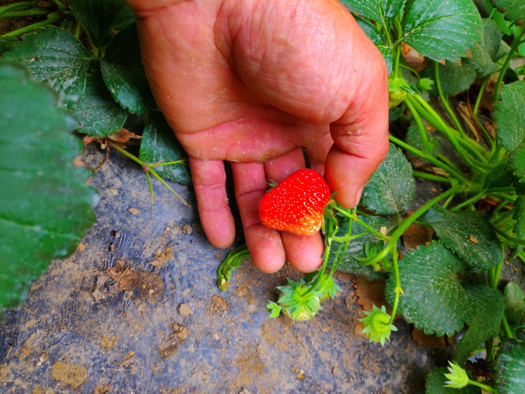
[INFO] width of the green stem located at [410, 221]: 4 millimetres.
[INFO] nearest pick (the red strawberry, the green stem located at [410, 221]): The red strawberry.
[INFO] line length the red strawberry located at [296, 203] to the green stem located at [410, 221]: 81 millimetres.
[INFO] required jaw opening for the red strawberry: 33 millimetres.
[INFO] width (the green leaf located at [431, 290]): 53 millimetres.
